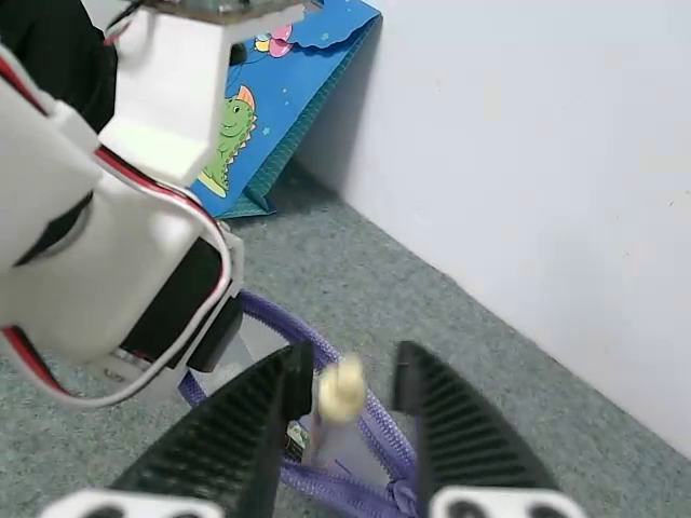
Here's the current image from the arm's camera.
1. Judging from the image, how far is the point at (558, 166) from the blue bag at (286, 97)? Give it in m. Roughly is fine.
0.29
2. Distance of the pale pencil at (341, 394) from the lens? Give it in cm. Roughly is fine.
11
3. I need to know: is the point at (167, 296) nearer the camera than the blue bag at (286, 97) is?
Yes.
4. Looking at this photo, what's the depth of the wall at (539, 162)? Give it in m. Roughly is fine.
0.43
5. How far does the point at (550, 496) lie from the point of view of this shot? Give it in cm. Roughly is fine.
8
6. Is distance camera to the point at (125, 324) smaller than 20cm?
Yes.
